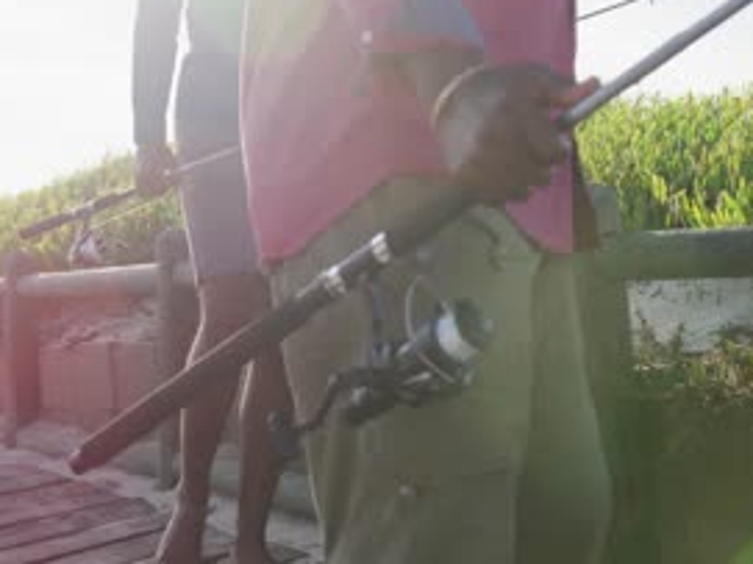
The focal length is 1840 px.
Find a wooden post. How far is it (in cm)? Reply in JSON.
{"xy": [170, 337], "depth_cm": 380.2}
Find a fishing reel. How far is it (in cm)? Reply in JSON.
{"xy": [398, 365], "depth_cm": 181.3}
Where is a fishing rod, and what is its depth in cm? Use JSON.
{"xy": [437, 212], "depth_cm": 182.3}
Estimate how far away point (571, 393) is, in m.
2.015
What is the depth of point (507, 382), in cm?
188.5
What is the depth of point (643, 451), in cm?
265.5
